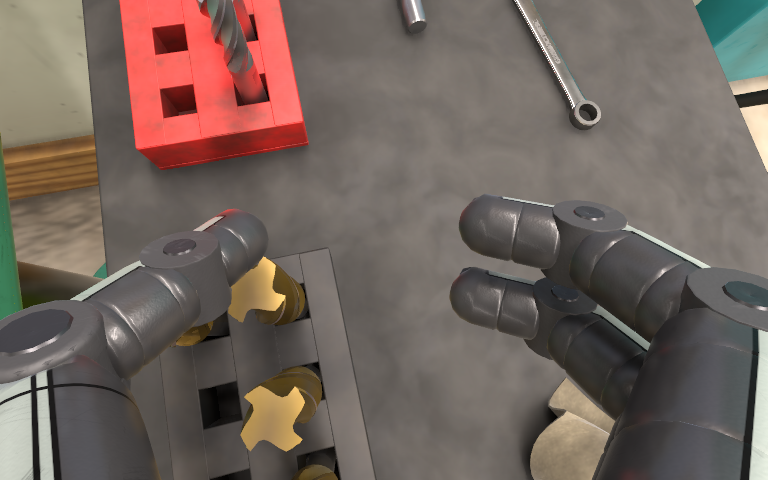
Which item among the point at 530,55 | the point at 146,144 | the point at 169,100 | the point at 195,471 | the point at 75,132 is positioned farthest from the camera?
the point at 75,132

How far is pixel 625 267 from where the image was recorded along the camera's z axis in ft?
0.261

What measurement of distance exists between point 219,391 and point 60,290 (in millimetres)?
545

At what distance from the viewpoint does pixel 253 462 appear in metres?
0.220

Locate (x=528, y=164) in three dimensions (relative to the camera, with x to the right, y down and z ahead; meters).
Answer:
(0.109, -0.057, 0.308)

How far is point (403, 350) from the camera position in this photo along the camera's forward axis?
0.272 m

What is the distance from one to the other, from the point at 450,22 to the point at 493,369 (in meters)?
0.269

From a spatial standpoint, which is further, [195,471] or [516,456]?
[516,456]

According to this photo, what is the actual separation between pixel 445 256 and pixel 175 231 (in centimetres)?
18.6

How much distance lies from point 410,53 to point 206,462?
1.006 ft

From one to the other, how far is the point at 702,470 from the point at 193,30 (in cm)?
32.4

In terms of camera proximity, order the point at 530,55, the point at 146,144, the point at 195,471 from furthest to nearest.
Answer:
the point at 530,55, the point at 146,144, the point at 195,471

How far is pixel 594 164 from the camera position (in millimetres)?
312

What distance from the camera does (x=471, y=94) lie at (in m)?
0.317

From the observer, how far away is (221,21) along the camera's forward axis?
198 mm

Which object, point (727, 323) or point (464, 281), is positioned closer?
point (727, 323)

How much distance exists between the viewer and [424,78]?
31.7 cm

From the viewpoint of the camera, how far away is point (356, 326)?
27.3cm

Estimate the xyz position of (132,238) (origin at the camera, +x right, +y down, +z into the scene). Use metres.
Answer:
(-0.169, -0.001, 0.275)

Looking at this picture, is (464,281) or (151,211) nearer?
(464,281)

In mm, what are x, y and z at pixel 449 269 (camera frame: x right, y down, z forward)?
(46, 21, 286)

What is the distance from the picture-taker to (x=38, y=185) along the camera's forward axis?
120.9 centimetres

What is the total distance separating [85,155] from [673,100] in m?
1.310
